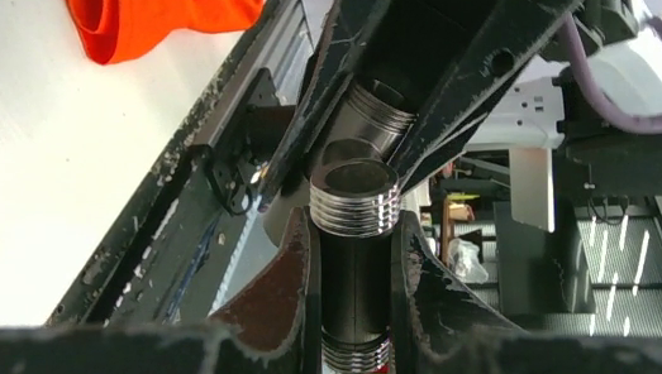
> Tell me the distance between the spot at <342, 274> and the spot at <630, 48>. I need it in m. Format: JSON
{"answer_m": 0.329}
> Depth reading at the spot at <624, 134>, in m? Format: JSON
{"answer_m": 0.492}
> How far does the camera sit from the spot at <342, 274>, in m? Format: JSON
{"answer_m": 0.096}
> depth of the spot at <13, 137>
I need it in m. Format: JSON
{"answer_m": 0.326}
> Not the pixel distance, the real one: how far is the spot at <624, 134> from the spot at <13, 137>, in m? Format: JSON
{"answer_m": 0.488}
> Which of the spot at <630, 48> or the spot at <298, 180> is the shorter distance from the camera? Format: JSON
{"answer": "spot at <298, 180>"}
